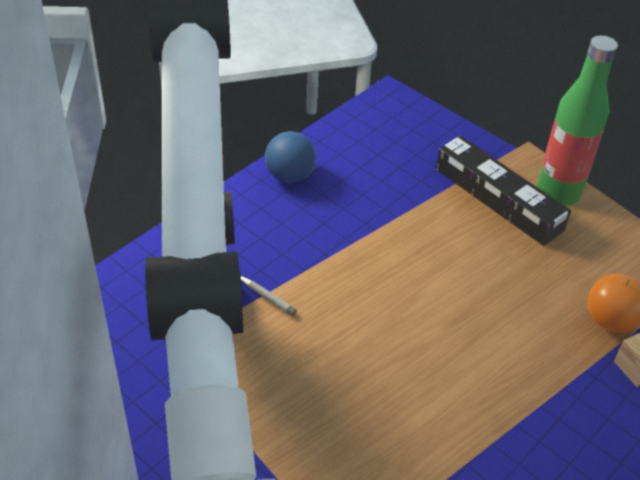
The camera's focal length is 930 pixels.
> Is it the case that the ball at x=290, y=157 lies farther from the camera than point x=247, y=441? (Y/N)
Y
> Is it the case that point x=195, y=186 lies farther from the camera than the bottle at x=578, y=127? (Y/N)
N
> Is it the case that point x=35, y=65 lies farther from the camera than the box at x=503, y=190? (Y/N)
N
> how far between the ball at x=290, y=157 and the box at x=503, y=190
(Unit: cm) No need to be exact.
approximately 27 centimeters
